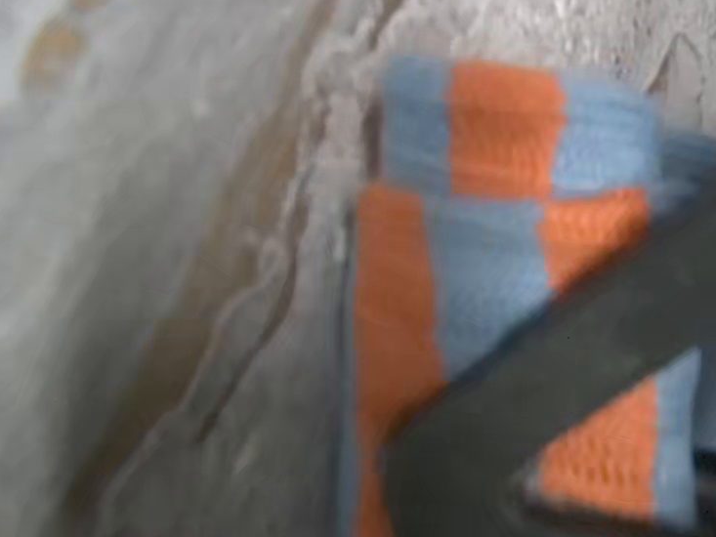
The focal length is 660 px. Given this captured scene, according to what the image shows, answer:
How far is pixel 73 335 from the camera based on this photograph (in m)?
0.074

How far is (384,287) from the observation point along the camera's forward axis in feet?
0.244

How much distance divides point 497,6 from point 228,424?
0.195 feet

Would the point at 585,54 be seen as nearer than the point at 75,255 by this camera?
No

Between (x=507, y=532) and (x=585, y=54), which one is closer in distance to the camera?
(x=507, y=532)

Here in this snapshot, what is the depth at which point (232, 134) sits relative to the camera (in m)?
0.077

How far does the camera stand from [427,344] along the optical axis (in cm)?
7.1

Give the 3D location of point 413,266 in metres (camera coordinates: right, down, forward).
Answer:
(0.006, 0.000, 0.071)

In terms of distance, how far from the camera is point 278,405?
8.5 centimetres

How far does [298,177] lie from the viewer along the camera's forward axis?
0.263 feet

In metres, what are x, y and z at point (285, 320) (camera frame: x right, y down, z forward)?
(-0.007, 0.006, 0.083)

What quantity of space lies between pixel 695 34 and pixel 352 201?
6.9cm

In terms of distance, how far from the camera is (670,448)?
0.062 m

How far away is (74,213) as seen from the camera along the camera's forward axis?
72 mm

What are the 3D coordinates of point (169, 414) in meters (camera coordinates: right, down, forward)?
(-0.019, 0.015, 0.079)

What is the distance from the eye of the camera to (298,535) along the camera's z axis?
8.9 centimetres

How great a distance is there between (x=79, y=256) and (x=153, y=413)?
0.017 meters

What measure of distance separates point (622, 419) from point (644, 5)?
0.224 feet

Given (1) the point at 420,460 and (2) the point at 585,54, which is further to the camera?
(2) the point at 585,54

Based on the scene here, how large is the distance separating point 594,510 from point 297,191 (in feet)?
0.154
